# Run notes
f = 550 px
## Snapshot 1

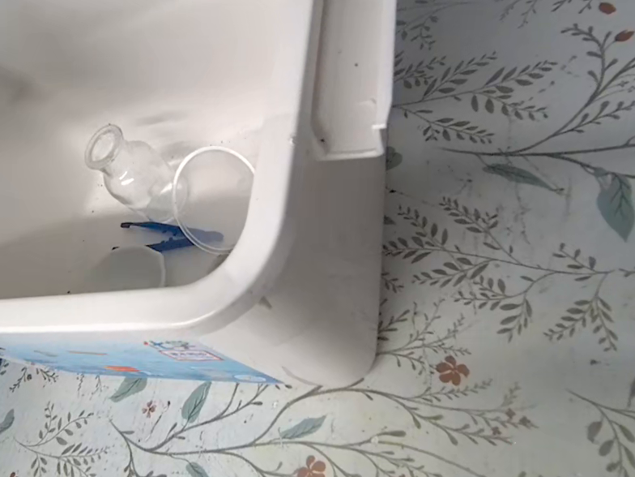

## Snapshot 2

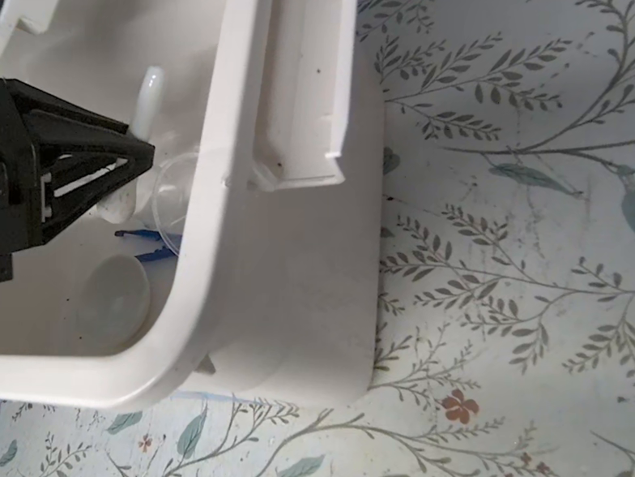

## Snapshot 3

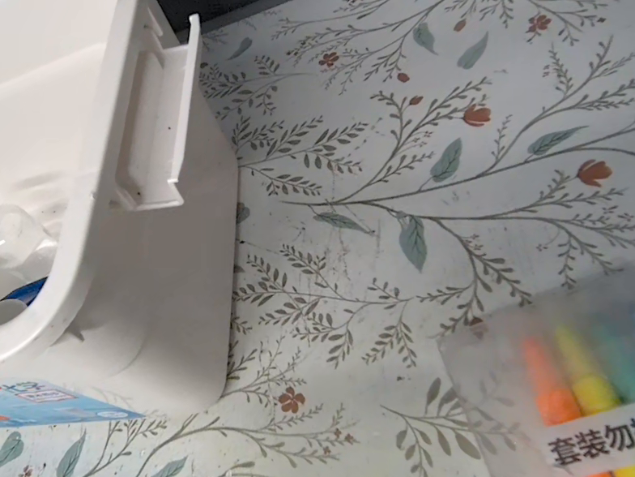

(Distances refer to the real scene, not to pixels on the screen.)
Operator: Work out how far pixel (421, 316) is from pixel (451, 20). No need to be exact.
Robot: Approx. 8 inches
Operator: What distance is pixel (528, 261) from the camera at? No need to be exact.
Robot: Approx. 12 inches
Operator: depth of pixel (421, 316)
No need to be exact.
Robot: Approx. 12 inches
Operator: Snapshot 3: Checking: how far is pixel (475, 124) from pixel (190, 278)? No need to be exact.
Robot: Approx. 8 inches
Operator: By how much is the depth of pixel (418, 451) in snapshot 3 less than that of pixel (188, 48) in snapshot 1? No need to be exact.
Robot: 3 inches
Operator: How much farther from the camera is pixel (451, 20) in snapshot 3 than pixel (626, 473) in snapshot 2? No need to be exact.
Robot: 7 inches
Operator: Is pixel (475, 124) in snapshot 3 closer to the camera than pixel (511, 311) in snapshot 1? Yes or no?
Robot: No
